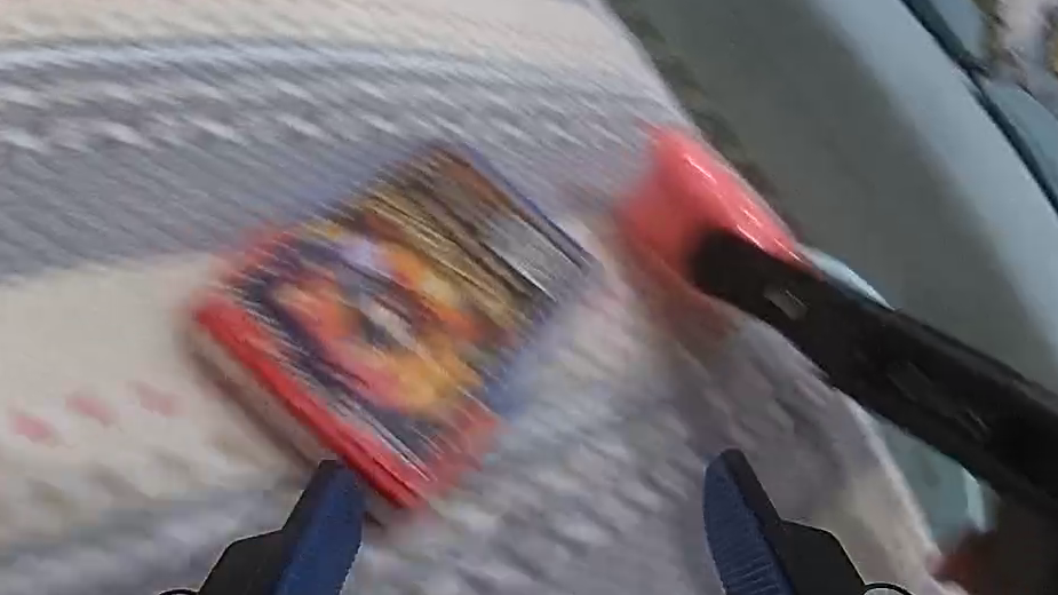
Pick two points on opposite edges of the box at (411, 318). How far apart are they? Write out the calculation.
True size ≈ 5.5 cm
Edges: (303, 222), (495, 393)
Size in the image = √((495 - 303)² + (393 - 222)²) = 257 px
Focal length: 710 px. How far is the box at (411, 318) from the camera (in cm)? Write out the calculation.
Depth = focal length × true size / size in the image = 710 × 5.5 / 257 = 15.2 cm
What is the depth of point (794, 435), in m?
0.231
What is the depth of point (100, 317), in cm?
12.1
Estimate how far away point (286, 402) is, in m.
0.122
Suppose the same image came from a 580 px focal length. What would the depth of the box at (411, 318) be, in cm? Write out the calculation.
Depth = focal length × true size / size in the image = 580 × 5.5 / 257 = 12.4 cm
